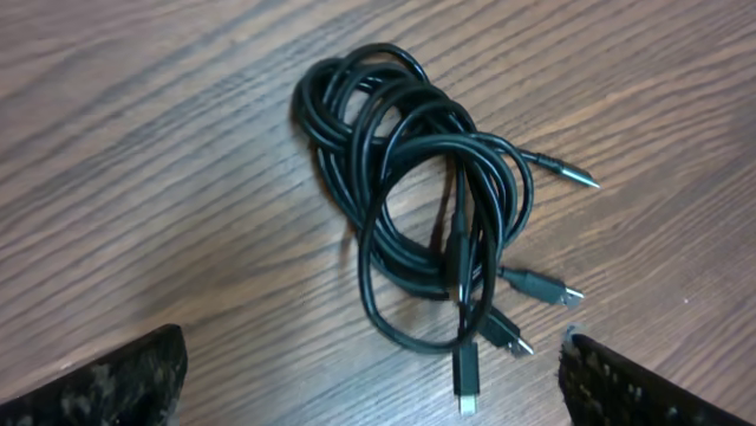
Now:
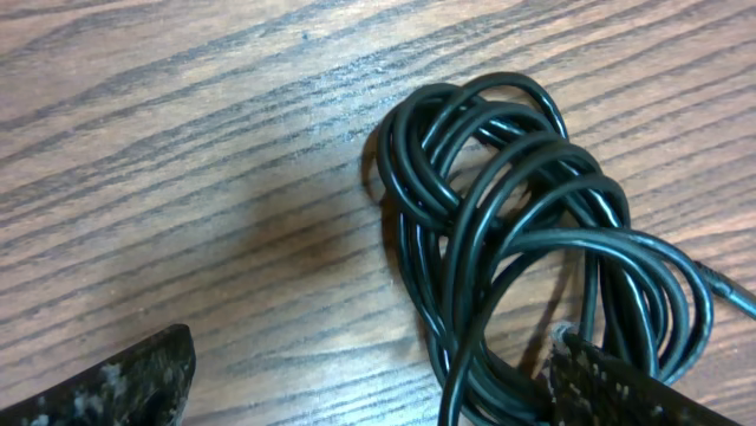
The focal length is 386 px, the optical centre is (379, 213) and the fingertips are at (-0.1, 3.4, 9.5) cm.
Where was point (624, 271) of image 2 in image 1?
[470, 158]
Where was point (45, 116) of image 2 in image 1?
[59, 126]
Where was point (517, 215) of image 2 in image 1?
[392, 133]
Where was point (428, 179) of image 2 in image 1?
[329, 120]
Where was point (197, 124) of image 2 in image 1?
[168, 115]
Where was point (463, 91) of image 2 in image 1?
[345, 60]
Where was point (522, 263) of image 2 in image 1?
[406, 166]
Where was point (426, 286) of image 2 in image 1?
[345, 193]
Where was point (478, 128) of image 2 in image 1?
[359, 83]
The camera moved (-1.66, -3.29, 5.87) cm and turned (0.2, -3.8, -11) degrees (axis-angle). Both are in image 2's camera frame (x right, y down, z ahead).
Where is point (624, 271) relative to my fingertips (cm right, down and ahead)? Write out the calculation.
Same point in image 1: (470, 158)
Lens distortion: small
With the camera's turn undone = (470, 158) rotated by (-0.2, 3.8, 11) degrees = (506, 180)
Parallax in x = 506 - 624 = -118 px
Pixels from centre = 506 - 379 = 127 px
Depth = (focal length · move right - pixels from centre · move ahead) / parallax = (386 · (-1.66) - 127 · 5.87) / (-118) = (-640.76 - 745.49) / (-118) = -1386.25 / (-118) = 11.7 cm
Right of the camera = (x - centre x) · depth / focal length = (624 - 379) · 11.7 / 386 = 7.4 cm
Down from the camera = (y - centre y) · depth / focal length = (271 - 213) · 11.7 / 386 = 1.8 cm
Offset = (right, down, depth) - fingertips = (7.4, 1.8, 11.7) - (-0.1, 3.4, 9.5) = (7.5, -1.6, 2.2) cm
Is that point where the fingertips would close? no
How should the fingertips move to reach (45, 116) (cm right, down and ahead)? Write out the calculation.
Same point in image 1: (59, 126)
Lens distortion: small
With the camera's turn undone = (59, 126) rotated by (-0.2, 3.8, 11) degrees = (121, 77)
Parallax in x = 121 - 45 = 76 px
Pixels from centre = 121 - 379 = -258 px
Depth = (focal length · move right - pixels from centre · move ahead) / parallax = (386 · (-1.66) - (-258) · 5.87) / 76 = (-640.76 - (-1514.46)) / 76 = 873.7 / 76 = 11.5 cm
Right of the camera = (x - centre x) · depth / focal length = (45 - 379) · 11.5 / 386 = -10.0 cm
Down from the camera = (y - centre y) · depth / focal length = (116 - 213) · 11.5 / 386 = -2.9 cm
Offset = (right, down, depth) - fingertips = (-10.0, -2.9, 11.5) - (-0.1, 3.4, 9.5) = (-9.9, -6.3, 2.0) cm
Is that point where the fingertips would close? no
